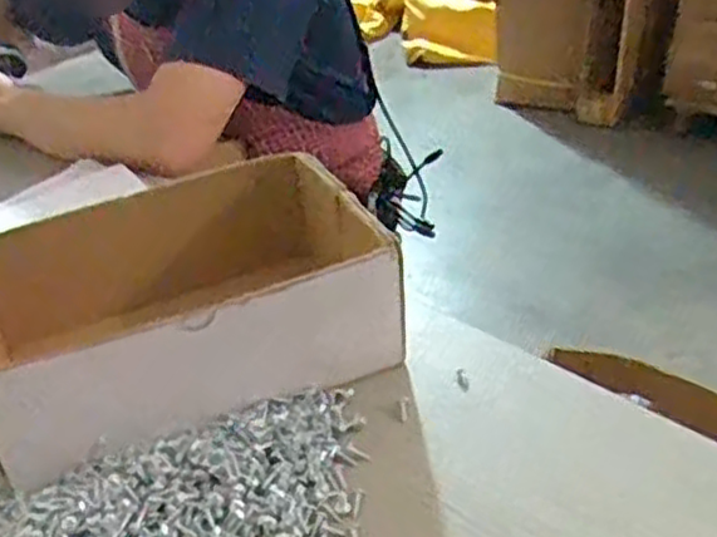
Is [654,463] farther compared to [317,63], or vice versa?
[317,63]

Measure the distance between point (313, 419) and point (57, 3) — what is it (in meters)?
0.976

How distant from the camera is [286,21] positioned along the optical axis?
0.999 metres

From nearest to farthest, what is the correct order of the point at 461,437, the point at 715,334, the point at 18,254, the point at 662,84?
the point at 461,437
the point at 18,254
the point at 715,334
the point at 662,84

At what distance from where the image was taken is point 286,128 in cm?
106.2

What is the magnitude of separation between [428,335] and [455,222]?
1.643 m

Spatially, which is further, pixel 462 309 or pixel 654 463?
pixel 462 309

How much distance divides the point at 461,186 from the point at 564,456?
173.2 cm

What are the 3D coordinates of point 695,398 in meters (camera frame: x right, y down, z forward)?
(0.408, 0.157, 1.042)

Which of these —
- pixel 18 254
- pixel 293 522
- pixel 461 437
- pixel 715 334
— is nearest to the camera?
pixel 293 522

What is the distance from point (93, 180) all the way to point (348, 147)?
1.325ft

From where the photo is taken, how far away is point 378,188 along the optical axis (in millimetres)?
1182

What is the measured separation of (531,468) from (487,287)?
1754 millimetres

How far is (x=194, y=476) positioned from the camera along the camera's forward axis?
450 mm

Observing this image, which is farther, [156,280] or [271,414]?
[156,280]

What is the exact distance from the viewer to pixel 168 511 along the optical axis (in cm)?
43.1

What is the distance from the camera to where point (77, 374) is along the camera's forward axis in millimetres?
466

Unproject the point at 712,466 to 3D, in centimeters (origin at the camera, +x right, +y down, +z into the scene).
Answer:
(18.5, 10.3, 44.9)

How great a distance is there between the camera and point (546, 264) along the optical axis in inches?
86.37

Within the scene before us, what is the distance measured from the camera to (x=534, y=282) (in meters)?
2.175

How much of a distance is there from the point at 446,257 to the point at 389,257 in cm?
166.0

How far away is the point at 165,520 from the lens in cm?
42.7

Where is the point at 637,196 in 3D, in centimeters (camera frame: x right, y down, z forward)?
(78.2, -20.3, 241.0)
